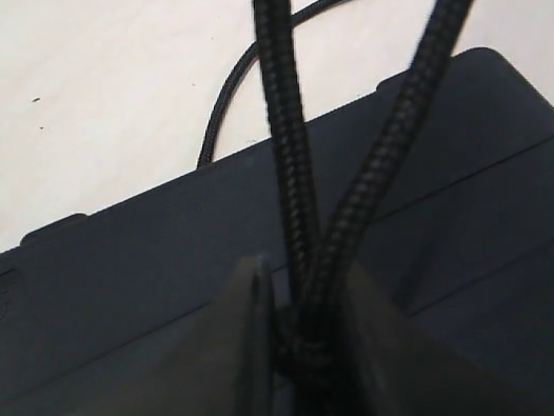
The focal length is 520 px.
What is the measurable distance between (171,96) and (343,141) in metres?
0.144

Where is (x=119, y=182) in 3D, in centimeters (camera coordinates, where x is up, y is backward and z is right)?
(1.4, -28.9, -8.6)

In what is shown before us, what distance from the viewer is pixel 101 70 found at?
33.0 cm

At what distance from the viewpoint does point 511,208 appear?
0.184 m

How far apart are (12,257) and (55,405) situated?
0.207 feet

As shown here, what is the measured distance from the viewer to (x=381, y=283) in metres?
0.179

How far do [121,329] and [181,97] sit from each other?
0.545ft

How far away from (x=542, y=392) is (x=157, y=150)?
220 mm

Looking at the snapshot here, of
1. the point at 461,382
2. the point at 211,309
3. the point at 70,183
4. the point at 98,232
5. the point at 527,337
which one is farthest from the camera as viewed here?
the point at 70,183

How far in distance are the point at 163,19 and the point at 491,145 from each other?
9.39 inches

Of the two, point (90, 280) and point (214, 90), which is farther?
point (214, 90)

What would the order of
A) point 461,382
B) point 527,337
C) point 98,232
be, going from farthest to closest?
point 98,232 → point 527,337 → point 461,382

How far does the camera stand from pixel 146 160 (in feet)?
0.961

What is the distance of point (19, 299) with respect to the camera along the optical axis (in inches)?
7.77

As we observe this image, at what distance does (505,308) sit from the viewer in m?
0.169

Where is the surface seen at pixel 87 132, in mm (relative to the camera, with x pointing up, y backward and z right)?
(45, -309, -111)

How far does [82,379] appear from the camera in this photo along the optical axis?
17.8 centimetres

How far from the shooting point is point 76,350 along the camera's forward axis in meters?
0.183

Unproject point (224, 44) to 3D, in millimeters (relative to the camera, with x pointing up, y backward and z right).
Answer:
(104, -326, -33)

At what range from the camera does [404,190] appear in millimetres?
195

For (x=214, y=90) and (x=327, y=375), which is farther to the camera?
(x=214, y=90)
